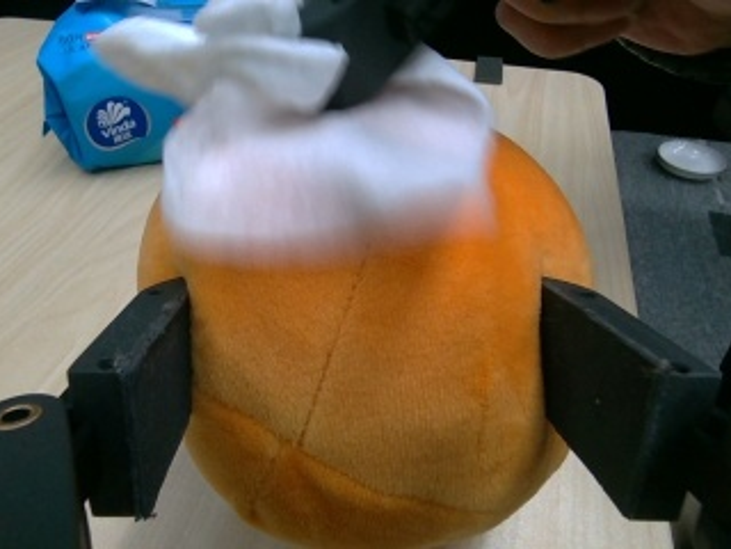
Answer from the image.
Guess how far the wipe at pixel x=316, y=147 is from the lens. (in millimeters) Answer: 91 mm
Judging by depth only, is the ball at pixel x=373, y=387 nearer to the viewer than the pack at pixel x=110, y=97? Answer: Yes
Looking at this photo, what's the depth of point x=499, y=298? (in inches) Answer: 3.4 in
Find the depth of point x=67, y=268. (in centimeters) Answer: 23.3 cm
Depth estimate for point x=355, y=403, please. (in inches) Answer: 3.2 in
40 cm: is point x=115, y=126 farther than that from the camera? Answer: No
